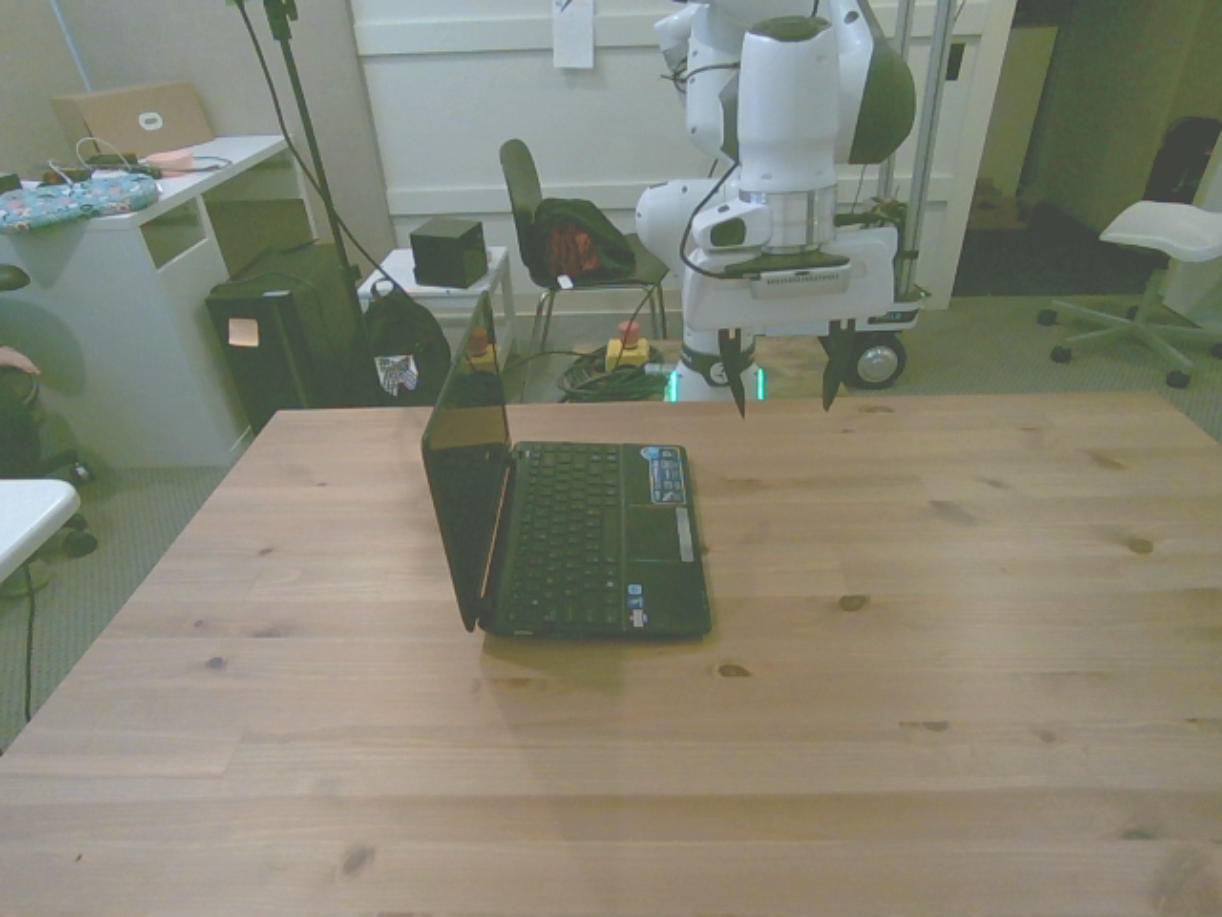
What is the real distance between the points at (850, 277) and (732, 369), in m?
0.137
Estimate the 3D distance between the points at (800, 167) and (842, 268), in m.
0.107
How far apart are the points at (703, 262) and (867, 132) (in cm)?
19.4
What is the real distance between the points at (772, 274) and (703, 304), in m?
0.068
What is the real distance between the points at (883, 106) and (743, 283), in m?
0.196
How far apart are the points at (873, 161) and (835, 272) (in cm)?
12.6
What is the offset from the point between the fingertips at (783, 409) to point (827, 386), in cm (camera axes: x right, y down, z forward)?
3.8, -2.1, -2.4
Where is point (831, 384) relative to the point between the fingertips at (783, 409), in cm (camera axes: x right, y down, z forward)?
4.2, -2.3, -2.5
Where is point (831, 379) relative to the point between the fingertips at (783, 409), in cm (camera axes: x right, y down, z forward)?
4.1, -2.8, -2.7
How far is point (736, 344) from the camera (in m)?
0.718
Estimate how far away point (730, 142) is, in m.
0.673
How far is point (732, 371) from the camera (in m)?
0.731
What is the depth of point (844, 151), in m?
0.696
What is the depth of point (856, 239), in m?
0.665
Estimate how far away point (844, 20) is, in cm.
72.2
